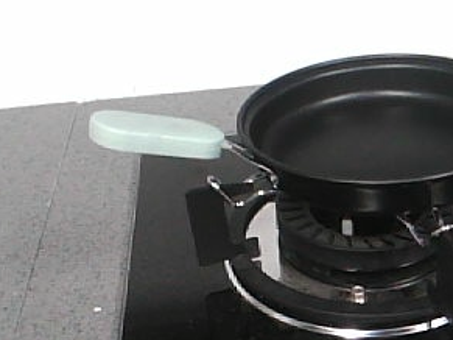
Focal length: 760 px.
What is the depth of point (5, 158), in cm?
60.0
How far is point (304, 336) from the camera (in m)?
0.410
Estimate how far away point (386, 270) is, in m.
0.420
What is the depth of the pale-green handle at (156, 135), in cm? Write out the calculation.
Real size ~ 6.4 cm
Edge pixels: (88, 127), (223, 143)
Size in the image = sqrt((223 - 88)**2 + (143 - 127)**2) = 136 px
Distance from the camera = focal length * real size / size in the image = 760 * 6.4 / 136 = 35.8 cm
